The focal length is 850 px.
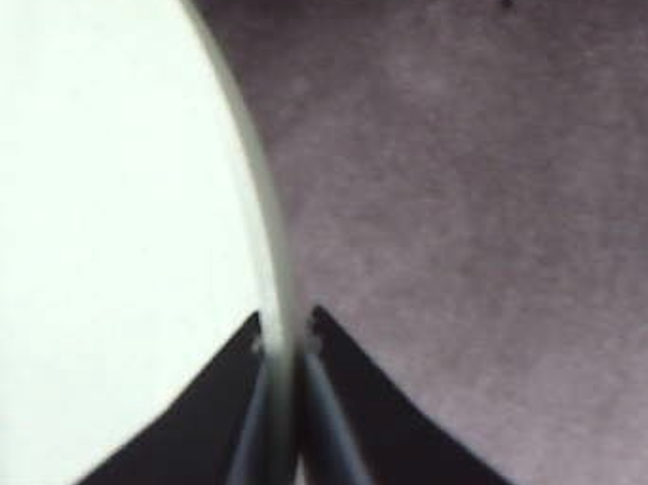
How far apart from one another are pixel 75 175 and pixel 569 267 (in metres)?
0.154

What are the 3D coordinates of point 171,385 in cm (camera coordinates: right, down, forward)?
(-2.7, 2.5, 15.3)

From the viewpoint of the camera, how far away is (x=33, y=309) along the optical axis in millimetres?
175

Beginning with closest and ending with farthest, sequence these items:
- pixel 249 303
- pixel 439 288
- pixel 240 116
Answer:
pixel 240 116, pixel 249 303, pixel 439 288

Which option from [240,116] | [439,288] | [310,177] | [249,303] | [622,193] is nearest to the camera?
[240,116]

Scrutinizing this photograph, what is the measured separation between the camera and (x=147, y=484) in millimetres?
83

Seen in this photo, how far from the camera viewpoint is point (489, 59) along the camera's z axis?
270 mm

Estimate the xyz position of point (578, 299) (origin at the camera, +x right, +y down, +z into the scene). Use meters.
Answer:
(0.074, 0.016, 0.255)

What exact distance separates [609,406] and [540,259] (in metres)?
0.045

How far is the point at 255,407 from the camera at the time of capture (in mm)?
101

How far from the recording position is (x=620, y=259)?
0.251m

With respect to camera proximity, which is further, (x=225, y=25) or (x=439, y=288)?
(x=225, y=25)

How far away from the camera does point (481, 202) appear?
26.9cm

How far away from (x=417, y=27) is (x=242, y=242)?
0.166m

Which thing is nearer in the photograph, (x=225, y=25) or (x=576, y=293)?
(x=576, y=293)

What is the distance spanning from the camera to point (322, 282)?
0.957 feet

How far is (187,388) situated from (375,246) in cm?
18.3

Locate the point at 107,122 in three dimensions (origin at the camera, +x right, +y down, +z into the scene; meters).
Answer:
(-0.039, -0.022, 0.153)

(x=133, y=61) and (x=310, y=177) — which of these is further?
(x=310, y=177)

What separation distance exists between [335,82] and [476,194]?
64 mm

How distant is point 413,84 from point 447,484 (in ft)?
0.688

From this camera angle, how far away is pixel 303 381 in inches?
4.53

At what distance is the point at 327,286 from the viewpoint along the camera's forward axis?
0.954ft
